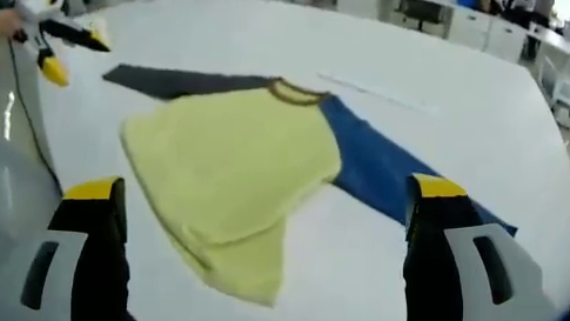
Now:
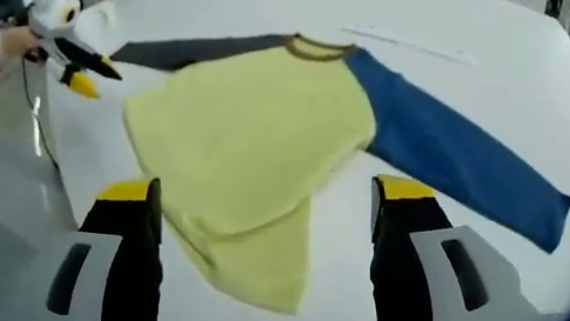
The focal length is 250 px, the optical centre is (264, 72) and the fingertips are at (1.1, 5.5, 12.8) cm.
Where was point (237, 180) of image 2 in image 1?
[227, 201]
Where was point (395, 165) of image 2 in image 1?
[357, 196]
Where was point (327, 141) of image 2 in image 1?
[300, 174]
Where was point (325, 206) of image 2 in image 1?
[298, 225]
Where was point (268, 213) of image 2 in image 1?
[252, 227]
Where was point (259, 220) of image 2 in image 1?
[244, 233]
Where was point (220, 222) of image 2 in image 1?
[212, 233]
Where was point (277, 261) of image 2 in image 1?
[259, 265]
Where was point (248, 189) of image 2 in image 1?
[236, 209]
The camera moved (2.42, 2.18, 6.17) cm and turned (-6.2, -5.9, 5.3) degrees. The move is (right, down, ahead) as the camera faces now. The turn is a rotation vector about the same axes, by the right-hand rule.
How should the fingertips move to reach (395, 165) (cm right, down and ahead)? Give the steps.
In image 1: (357, 196)
Lens distortion: too large to triangulate
Depth by eye ≈ 23.0 cm
Right of the camera ≈ 14.1 cm
Down from the camera ≈ 10.0 cm
From the fingertips = (right, down, depth) − fingertips = (14.1, 10.0, 23.0) − (1.1, 5.5, 12.8) = (13.0, 4.5, 10.2) cm
Between the fingers? no
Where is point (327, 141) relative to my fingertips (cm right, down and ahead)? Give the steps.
In image 1: (300, 174)
Lens distortion: small
With the camera's turn undone = (300, 174) rotated by (6.2, 5.9, -5.3) degrees = (333, 141)
Parallax in x = 333 − 327 = 6 px, too small to triangulate
Depth by eye ≈ 26.6 cm
Right of the camera ≈ 7.0 cm
Down from the camera ≈ 7.8 cm
From the fingertips = (right, down, depth) − fingertips = (7.0, 7.8, 26.6) − (1.1, 5.5, 12.8) = (5.9, 2.3, 13.8) cm
Between the fingers? no
